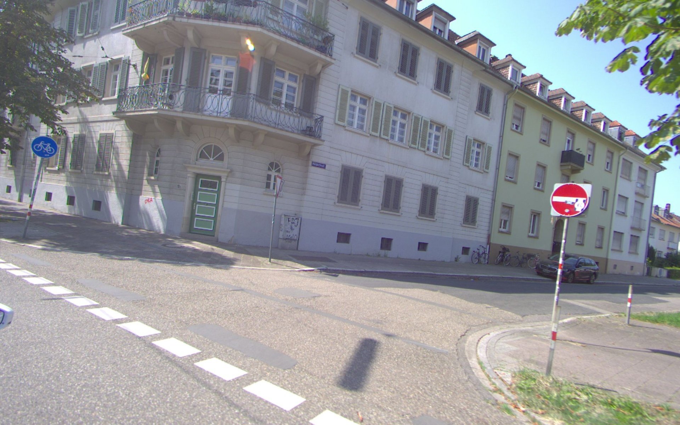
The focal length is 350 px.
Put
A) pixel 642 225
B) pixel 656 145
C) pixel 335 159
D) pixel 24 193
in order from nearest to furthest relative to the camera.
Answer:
1. pixel 656 145
2. pixel 335 159
3. pixel 24 193
4. pixel 642 225

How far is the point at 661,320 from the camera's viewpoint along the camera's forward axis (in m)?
8.99

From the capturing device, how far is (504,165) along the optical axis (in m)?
22.6

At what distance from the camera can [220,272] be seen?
9.00 m

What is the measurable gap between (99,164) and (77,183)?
216 centimetres

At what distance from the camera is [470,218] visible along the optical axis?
69.1ft

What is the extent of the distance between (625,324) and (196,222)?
13.9 metres

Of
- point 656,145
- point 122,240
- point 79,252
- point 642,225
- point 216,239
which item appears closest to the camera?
point 656,145

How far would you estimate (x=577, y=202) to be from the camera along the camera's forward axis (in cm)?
642

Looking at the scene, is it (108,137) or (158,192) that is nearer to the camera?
(158,192)

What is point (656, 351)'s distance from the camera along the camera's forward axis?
6.30 metres

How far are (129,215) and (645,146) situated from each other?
16733mm

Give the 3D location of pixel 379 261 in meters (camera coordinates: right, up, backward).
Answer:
(1.65, -1.65, -15.39)

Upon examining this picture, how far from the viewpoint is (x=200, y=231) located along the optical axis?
13.9 m

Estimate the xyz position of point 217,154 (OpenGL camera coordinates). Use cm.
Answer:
(-492, 258, -1385)

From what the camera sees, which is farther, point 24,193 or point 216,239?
point 24,193

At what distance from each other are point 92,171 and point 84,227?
15.8 feet

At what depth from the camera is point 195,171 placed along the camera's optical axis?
13573mm

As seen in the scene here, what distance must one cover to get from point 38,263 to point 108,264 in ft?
4.26

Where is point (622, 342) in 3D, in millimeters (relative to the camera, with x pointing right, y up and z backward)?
(5445, -2253, -6776)

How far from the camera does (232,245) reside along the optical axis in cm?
1340

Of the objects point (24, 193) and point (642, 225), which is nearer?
point (24, 193)

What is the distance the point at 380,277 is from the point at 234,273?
5079 mm
